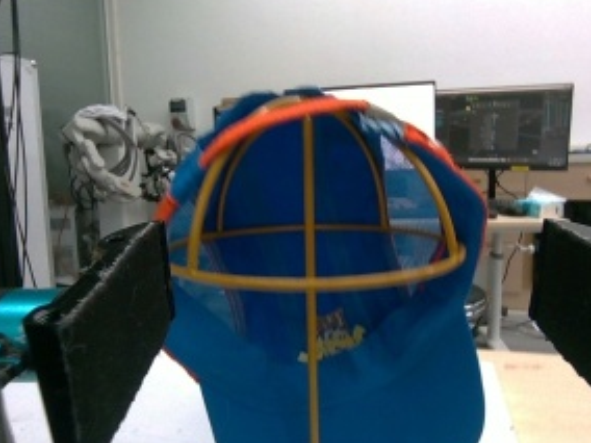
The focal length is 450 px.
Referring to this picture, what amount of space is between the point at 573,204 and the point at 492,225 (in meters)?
1.221

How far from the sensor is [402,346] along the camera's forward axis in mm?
267

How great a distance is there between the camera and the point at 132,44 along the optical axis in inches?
143.12

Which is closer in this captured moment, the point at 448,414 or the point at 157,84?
the point at 448,414

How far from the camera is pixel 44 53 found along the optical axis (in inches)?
118.90

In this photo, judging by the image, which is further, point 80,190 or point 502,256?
point 80,190

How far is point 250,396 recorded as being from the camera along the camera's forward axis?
255 millimetres

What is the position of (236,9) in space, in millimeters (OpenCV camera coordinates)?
(-434, -1560, 3314)

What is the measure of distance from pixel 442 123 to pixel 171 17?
8.286 feet

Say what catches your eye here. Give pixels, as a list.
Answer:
- cap [321,315]

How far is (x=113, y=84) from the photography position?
363.3 centimetres

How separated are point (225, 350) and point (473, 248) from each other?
0.458 feet

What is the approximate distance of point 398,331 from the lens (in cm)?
27.2

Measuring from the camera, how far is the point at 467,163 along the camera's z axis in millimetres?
1849

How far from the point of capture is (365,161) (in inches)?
11.05

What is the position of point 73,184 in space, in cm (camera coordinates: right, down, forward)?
(-153.8, -26.1, 316.0)

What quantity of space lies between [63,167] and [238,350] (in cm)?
332.9

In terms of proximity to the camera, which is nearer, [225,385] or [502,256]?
[225,385]
